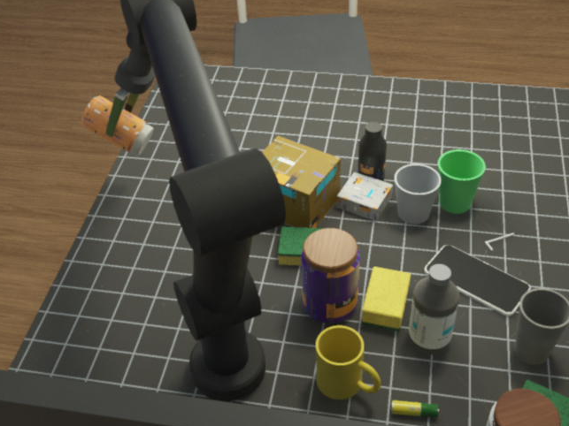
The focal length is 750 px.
- What distance is the spot at pixel <424, 349> from the camera at?
- 114.5 cm
- Depth of the bottle at <434, 311> from the viewer?
- 107.6 cm
- Calculate the distance from the sponge at <386, 299> to the bottle at <434, 311>.
- 12.0 cm
- Checking: how far is the mug at <342, 375> from my camera right now?
- 105.5 cm
- The sponge at <386, 299> is how far from the camera?
- 118.4 cm
- Camera-to-jar at <330, 275> range?
- 111.5 cm
- Camera-to-spot at pixel <234, 120> range?
- 158.9 cm
